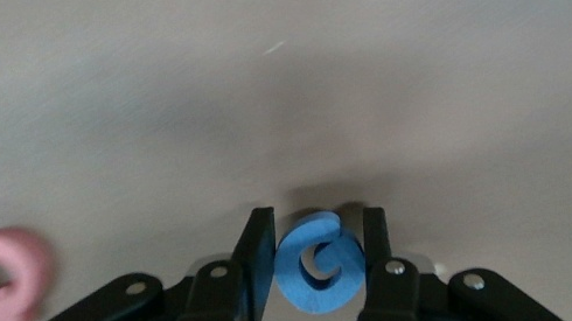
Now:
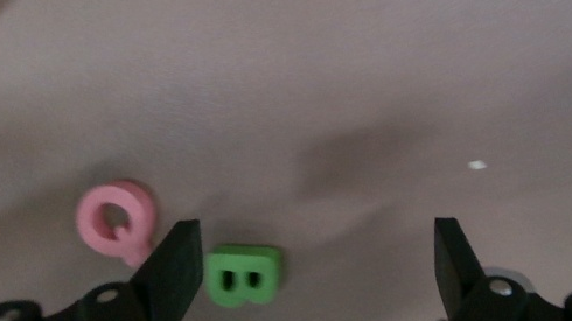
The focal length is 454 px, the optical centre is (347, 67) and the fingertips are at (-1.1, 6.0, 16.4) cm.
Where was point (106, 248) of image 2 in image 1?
out of view
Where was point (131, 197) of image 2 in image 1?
[20, 251]
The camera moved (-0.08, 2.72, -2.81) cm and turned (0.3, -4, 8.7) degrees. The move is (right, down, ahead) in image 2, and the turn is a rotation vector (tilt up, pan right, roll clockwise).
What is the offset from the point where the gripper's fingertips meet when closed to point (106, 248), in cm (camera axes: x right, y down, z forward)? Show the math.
Same point in image 1: out of view, so can't triangulate
Estimated depth: about 20.0 cm
Right of the camera: about -10.7 cm
Down from the camera: about 8.1 cm
From the fingertips = (right, down, depth) - fingertips = (-10.7, 8.1, 20.0) - (-1.1, 6.0, 16.4) = (-9.6, 2.1, 3.6) cm
Would closing now pinch that exact spot? no
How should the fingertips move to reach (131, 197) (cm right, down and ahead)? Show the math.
Same point in image 1: (20, 251)
Lens distortion: small
Corrected for the turn = (20, 251) rotated by (-0.3, 4, -8.7) degrees = (95, 289)
Shift in y = 289 - 197 = 92 px
Pixels from centre = 289 - 67 = 222 px
Depth = (focal length * move down - pixels from centre * move ahead) / shift = (454 * 2.72 - 222 * (-2.81)) / 92 = (1234.88 - (-623.82)) / 92 = 1858.7 / 92 = 20.2 cm
Right of the camera: about -9.7 cm
Down from the camera: about 5.9 cm
From the fingertips = (right, down, depth) - fingertips = (-9.7, 5.9, 20.2) - (-1.1, 6.0, 16.4) = (-8.6, -0.1, 3.8) cm
Would closing now pinch that exact spot? no
